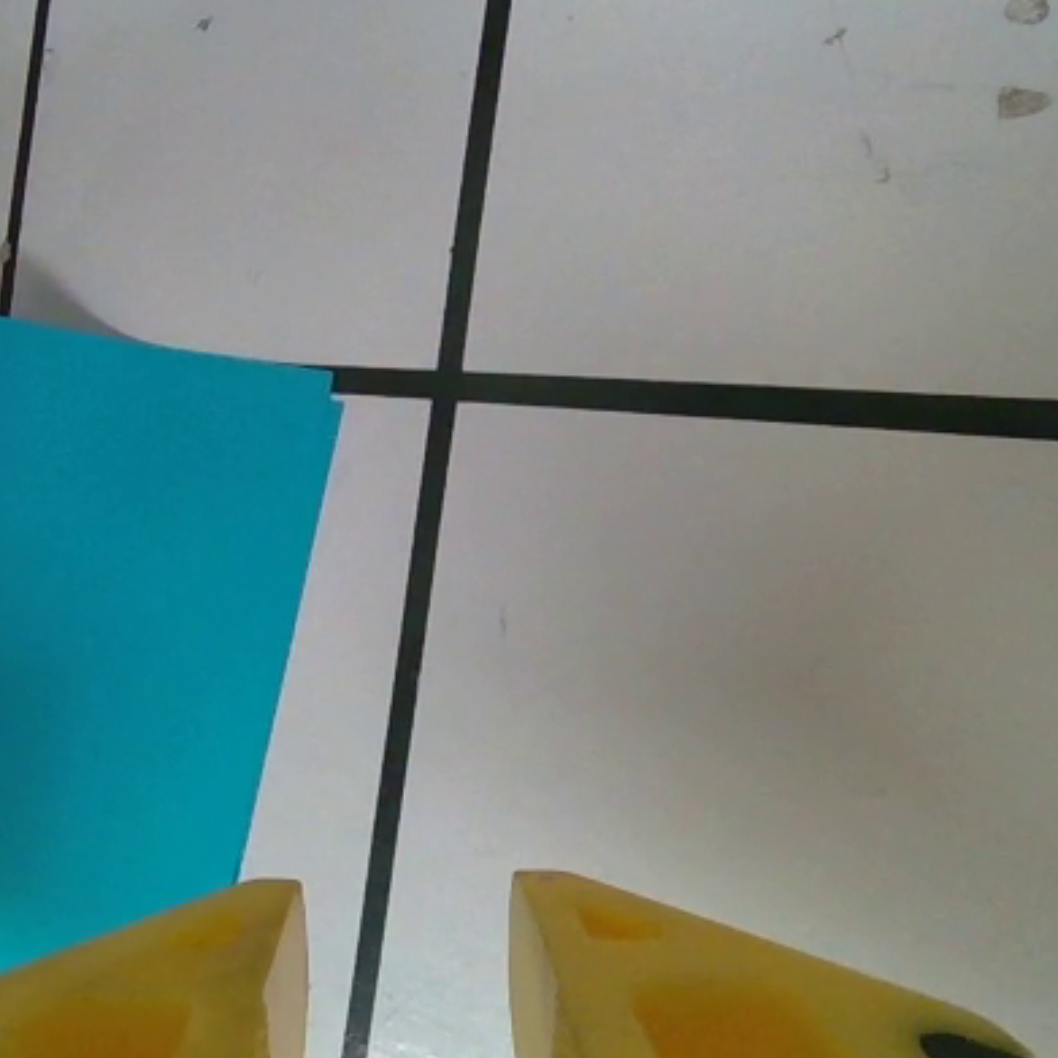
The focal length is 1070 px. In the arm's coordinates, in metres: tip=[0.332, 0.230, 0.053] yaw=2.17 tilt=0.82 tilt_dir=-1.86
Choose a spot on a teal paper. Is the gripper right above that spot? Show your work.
Teal paper: at (77, 545)
Going straight down, the gripper lands at: (602, 862)
Error right in the picture ≈ -0.085 m
Error up in the picture ≈ 0.046 m
Picture right, in the arm's axes = (cos(yaw), sin(yaw)) = (cos(2.17), sin(2.17)) = (-0.564, 0.826)
Picture up, in the arm's axes = (-sin(yaw), cos(yaw)) = (-0.826, -0.564)
Move = error right × picture right + error up × picture up = -0.085 × (-0.564, 0.826) + 0.046 × (-0.826, -0.564) = (0.010, -0.096) m
Goal = tip + move = (0.332, 0.230) + (0.010, -0.096) = (0.342, 0.134) m
Distance to move = √(0.010² + (-0.096)²) = 0.097 m
Lined up (within 0.02 m)? 0.097 ≥ 0.02, so no
